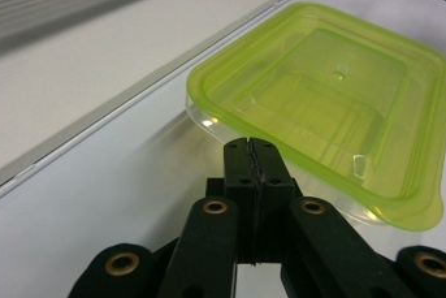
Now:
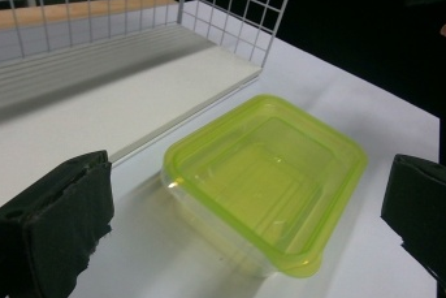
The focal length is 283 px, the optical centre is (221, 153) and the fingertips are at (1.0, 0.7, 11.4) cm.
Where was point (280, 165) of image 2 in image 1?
[329, 94]
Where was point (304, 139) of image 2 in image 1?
[363, 53]
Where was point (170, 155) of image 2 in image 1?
[195, 82]
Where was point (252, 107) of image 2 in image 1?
[291, 18]
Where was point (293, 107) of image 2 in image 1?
[342, 14]
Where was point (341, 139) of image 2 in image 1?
[414, 47]
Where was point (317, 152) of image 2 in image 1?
[382, 69]
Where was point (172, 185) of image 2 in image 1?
[207, 121]
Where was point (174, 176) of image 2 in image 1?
[209, 108]
